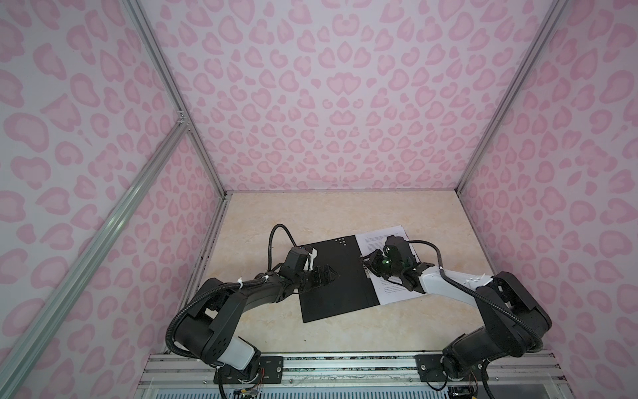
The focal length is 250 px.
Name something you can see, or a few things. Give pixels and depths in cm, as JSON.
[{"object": "diagonal aluminium frame bar", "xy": [82, 260], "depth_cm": 55.1}]
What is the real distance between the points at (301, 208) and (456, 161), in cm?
74.9
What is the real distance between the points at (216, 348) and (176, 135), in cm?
74.2
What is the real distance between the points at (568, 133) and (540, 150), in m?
0.097
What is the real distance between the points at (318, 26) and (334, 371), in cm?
105.8
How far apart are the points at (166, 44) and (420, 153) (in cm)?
101.8
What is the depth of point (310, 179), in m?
1.220
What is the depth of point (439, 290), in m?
0.609
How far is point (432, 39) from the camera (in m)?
0.790
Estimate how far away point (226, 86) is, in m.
0.886
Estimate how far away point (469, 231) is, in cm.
107.6
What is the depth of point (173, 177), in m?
0.917
